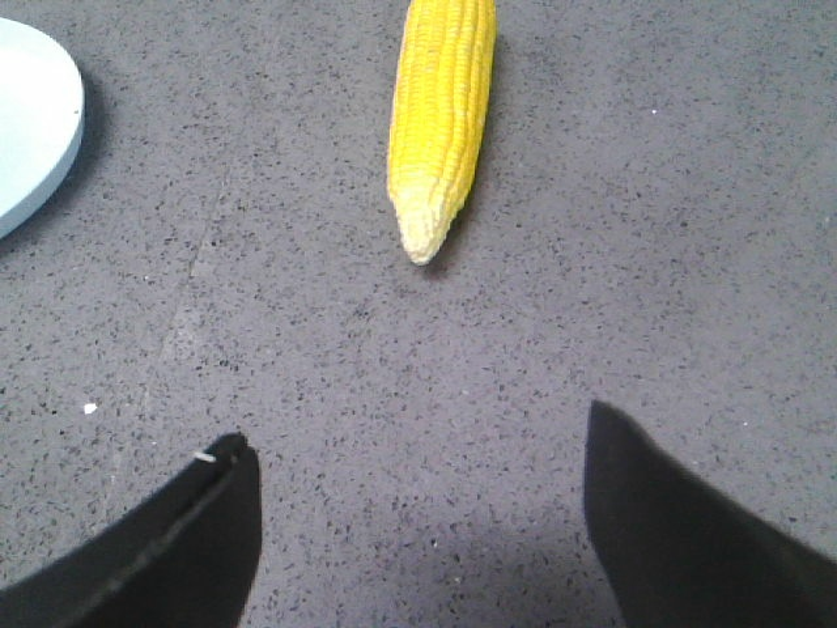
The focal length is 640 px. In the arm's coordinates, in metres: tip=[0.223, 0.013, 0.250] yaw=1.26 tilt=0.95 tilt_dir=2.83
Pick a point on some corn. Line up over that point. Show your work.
Corn: pixel (440, 101)
Spot straight below the gripper: (431, 606)
Offset right in the picture ≈ 0.009 m
Offset up in the picture ≈ 0.212 m
Picture right, in the arm's axes = (cos(yaw), sin(yaw)) = (cos(1.26), sin(1.26)) = (0.306, 0.952)
Picture up, in the arm's axes = (-sin(yaw), cos(yaw)) = (-0.952, 0.306)
Move = offset right × picture right + offset up × picture up = 0.009 × (0.306, 0.952) + 0.212 × (-0.952, 0.306) = (-0.199, 0.073) m
New position = tip + move = (0.223, 0.013) + (-0.199, 0.073) = (0.024, 0.086) m
Distance to move = √((-0.199)² + 0.073²) = 0.212 m
Lined up before moving (within 0.02 m)? 0.212 ≥ 0.02, so no
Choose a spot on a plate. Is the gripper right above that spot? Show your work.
Plate: pixel (42, 92)
Spot straight below the gripper: (431, 606)
Offset right in the picture ≈ -0.210 m
Offset up in the picture ≈ 0.259 m
Picture right, in the arm's axes = (cos(yaw), sin(yaw)) = (cos(1.26), sin(1.26)) = (0.306, 0.952)
Picture up, in the arm's axes = (-sin(yaw), cos(yaw)) = (-0.952, 0.306)
Move = offset right × picture right + offset up × picture up = -0.210 × (0.306, 0.952) + 0.259 × (-0.952, 0.306) = (-0.311, -0.121) m
New position = tip + move = (0.223, 0.013) + (-0.311, -0.121) = (-0.088, -0.108) m
Distance to move = √((-0.311)² + (-0.121)²) = 0.334 m
Lined up (within 0.02 m)? 0.334 ≥ 0.02, so no
